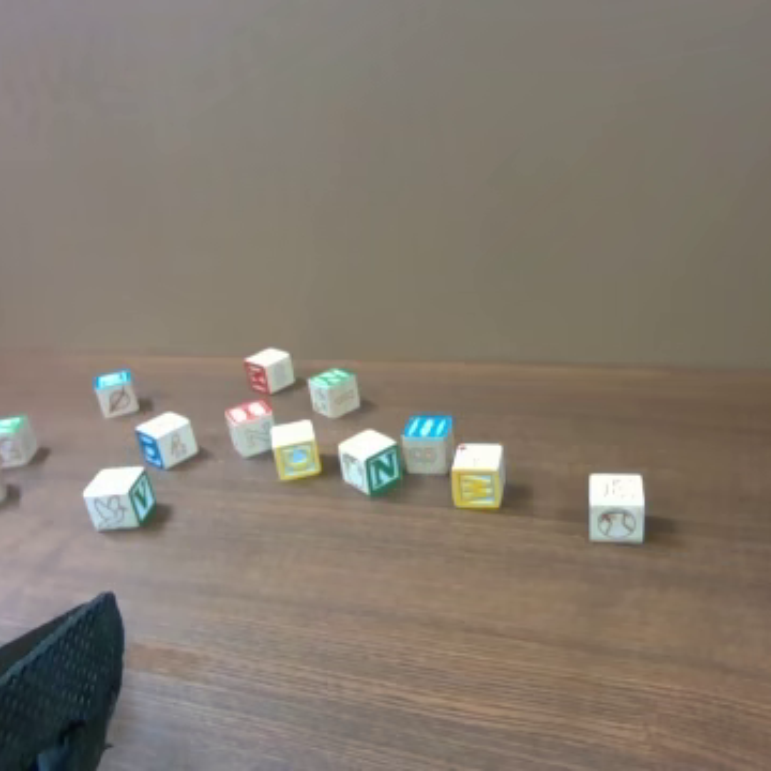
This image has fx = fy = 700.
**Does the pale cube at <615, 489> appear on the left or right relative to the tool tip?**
right

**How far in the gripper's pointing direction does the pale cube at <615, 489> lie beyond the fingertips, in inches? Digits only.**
10.5

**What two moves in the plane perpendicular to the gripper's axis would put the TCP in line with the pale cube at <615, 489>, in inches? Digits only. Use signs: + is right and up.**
(3.5, -5.9)

